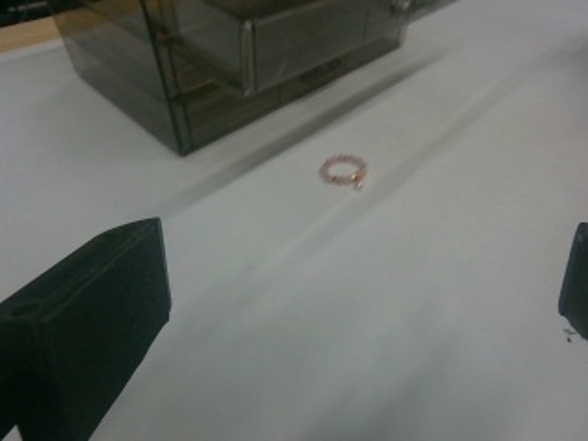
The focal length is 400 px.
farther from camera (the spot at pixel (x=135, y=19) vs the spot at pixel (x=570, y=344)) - the spot at pixel (x=135, y=19)
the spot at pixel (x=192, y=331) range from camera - 0.174 metres
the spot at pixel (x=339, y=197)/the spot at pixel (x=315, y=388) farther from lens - the spot at pixel (x=339, y=197)
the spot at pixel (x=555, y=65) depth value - 0.346 metres
